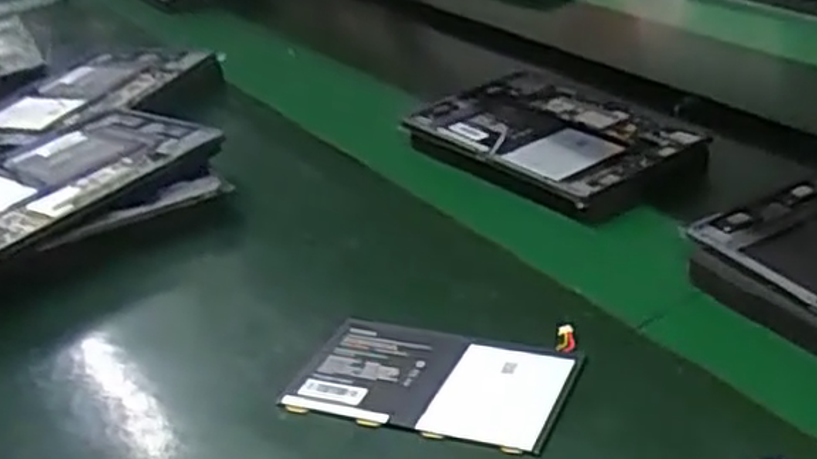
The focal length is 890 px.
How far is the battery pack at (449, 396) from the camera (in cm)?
55.5
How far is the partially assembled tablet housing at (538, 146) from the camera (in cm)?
82.1
